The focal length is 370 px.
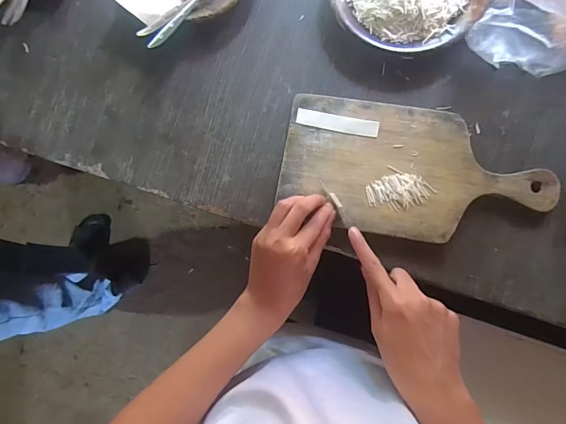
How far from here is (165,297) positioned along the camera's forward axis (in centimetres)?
147.2

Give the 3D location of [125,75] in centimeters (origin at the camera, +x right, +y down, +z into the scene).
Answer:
(-21.9, -19.1, 49.0)

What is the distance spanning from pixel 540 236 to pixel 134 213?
1.419 m

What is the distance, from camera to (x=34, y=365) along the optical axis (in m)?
1.469

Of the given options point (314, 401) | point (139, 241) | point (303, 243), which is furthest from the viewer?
point (139, 241)

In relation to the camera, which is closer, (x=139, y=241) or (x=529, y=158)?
(x=529, y=158)

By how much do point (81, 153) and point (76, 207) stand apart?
45.56 inches

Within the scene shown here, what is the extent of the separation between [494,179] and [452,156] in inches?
2.19

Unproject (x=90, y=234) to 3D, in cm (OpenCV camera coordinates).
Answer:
(-78.4, 8.9, 144.8)

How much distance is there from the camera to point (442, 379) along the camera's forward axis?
353 mm

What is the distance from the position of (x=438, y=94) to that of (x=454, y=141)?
6.8 centimetres

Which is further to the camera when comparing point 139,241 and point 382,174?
point 139,241

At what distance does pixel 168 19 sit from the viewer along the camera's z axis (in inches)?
18.21

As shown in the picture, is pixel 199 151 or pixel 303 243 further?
pixel 199 151

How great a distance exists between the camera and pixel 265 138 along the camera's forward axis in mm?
475

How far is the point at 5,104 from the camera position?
1.609 feet

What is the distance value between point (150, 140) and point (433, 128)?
1.184ft

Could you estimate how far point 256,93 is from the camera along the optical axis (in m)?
0.479

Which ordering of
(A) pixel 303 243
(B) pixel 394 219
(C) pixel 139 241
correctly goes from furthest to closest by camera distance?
(C) pixel 139 241 > (B) pixel 394 219 > (A) pixel 303 243

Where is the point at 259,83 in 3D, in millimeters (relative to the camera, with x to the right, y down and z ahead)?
(-32, -171, 480)

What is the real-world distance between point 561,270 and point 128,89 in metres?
0.585

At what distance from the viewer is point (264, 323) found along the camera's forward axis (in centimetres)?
41.8

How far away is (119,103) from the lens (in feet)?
1.589
